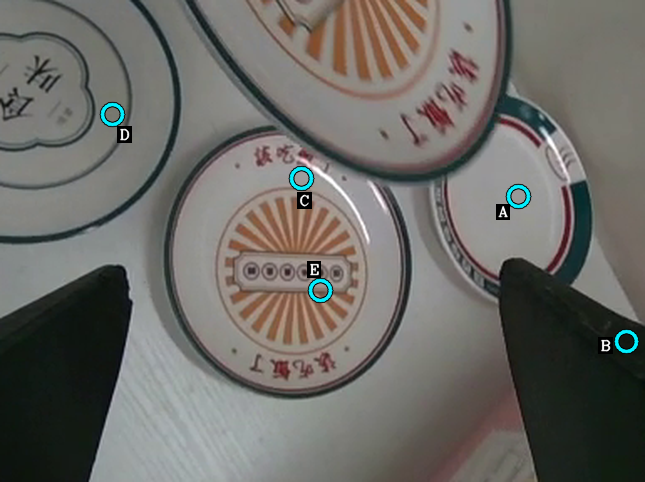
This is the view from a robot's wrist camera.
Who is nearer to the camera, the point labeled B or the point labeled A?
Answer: the point labeled B
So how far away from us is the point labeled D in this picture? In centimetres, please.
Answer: 40.2 cm
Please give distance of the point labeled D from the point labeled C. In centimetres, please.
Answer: 13.0 cm
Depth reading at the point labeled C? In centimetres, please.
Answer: 45.7 cm
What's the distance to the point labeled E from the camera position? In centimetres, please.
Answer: 45.6 cm
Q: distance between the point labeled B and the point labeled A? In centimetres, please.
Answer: 47.9 cm
